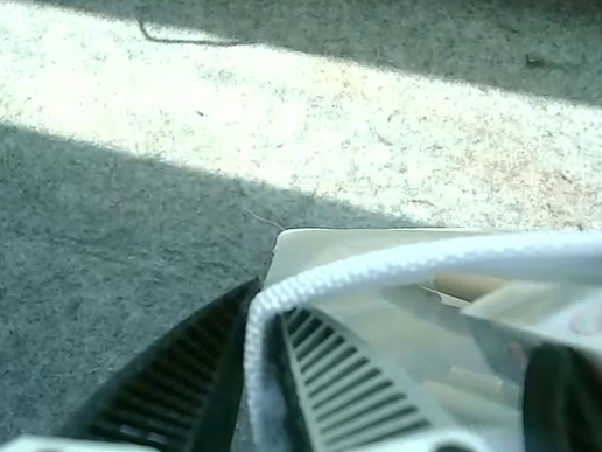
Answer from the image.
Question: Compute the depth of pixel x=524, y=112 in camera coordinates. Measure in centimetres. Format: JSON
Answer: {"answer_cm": 31.9}

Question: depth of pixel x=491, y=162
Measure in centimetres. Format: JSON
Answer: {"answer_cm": 31.3}

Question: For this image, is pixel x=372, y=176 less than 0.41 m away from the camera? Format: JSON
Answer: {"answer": true}

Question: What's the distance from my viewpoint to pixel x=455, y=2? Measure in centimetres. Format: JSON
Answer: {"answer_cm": 33.1}

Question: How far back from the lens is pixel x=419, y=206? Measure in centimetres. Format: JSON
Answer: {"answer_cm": 30.6}

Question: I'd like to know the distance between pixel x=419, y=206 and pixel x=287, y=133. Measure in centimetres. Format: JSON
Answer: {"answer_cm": 8.8}

